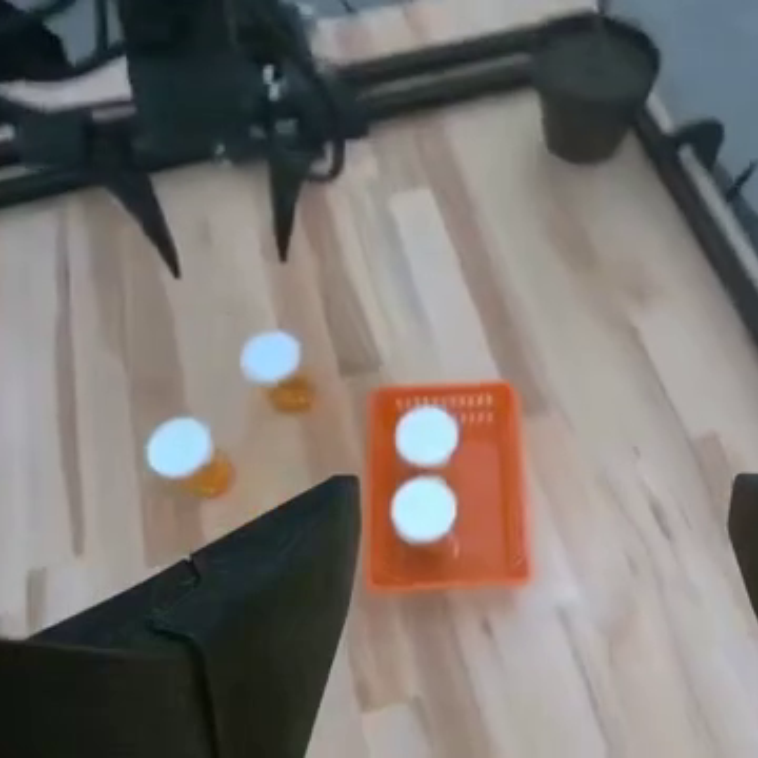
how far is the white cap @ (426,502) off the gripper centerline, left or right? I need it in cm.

Left 5.0 cm

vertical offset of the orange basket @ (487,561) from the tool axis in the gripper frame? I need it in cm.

Down 25.3 cm

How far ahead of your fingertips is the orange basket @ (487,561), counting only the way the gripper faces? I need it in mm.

341 mm

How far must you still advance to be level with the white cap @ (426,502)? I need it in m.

0.316 m

